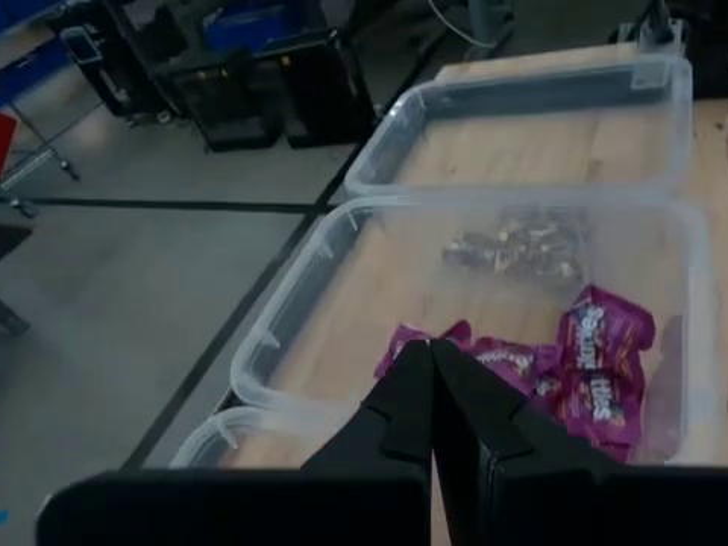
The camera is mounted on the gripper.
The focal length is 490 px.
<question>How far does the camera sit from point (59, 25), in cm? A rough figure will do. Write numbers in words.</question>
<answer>three hundred twenty-six centimetres</answer>
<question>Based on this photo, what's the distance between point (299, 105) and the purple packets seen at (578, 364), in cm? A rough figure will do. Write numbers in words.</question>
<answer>two hundred forty-seven centimetres</answer>
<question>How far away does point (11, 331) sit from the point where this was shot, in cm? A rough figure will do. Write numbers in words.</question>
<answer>two hundred thirty-four centimetres</answer>
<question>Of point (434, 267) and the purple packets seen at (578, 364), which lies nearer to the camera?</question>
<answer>the purple packets seen at (578, 364)</answer>
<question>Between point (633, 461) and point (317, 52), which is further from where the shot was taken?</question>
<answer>point (317, 52)</answer>
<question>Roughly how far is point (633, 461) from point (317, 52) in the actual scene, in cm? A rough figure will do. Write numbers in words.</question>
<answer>two hundred thirty-four centimetres</answer>
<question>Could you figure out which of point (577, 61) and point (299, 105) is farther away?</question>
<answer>point (299, 105)</answer>
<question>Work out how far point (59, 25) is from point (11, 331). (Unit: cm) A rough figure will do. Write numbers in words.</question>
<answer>two hundred fifteen centimetres</answer>
